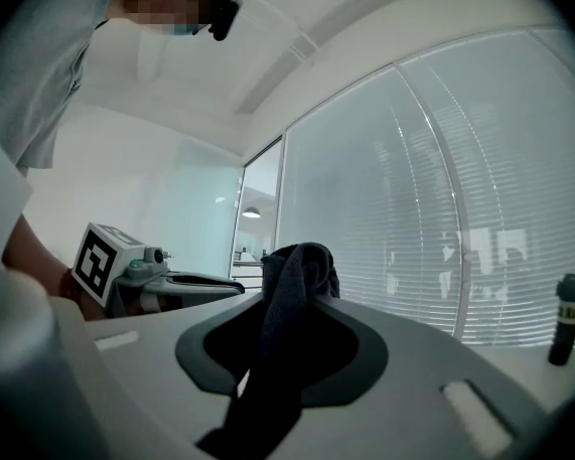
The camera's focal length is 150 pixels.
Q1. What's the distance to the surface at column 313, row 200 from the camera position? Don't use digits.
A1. Ninety-four centimetres.

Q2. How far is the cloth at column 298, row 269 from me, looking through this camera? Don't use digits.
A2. Ten centimetres.

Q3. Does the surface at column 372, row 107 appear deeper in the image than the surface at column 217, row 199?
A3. No.

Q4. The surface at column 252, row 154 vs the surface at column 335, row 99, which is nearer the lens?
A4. The surface at column 335, row 99.

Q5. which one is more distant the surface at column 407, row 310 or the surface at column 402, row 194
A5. The surface at column 402, row 194.

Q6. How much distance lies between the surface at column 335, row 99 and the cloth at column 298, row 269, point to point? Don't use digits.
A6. One hundred thirty-three centimetres.

